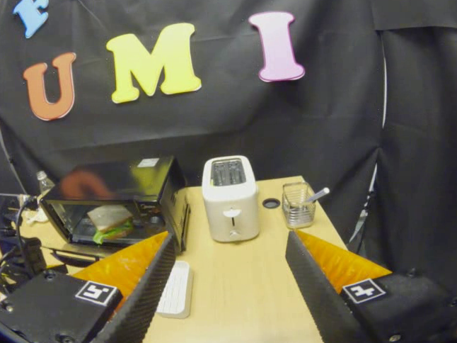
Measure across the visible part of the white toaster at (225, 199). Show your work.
Real span ≈ 11.8 cm
Edge pixels: (203, 203), (257, 194)
Span in pixels = sqrt((257 - 203)^2 + (203 - 194)^2) = 55 px
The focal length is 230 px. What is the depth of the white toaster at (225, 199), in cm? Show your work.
Depth = focal length * real span / span in pixels = 230 * 11.8 / 55 = 49.3 cm
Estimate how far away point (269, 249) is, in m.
0.473
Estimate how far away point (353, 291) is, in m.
0.061
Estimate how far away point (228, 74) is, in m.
0.774
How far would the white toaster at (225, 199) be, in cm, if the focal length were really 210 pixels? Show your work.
Depth = focal length * real span / span in pixels = 210 * 11.8 / 55 = 45.1 cm
